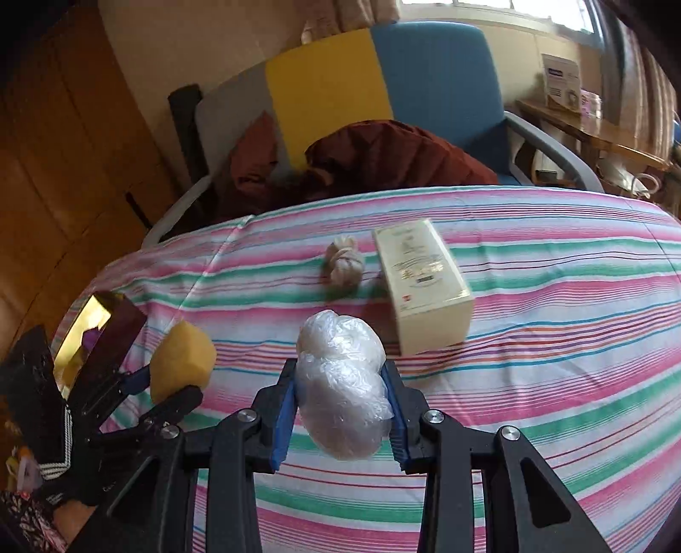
the spot at pixel (122, 364) to the cream carton near (422, 281) depth separation: 10.2 cm
the spot at pixel (186, 410) depth: 15.3 cm
the spot at pixel (186, 410) / the cream carton near (422, 281) distance: 19.0 cm
farther of the spot at pixel (251, 122) and the spot at pixel (468, 359): the spot at pixel (251, 122)
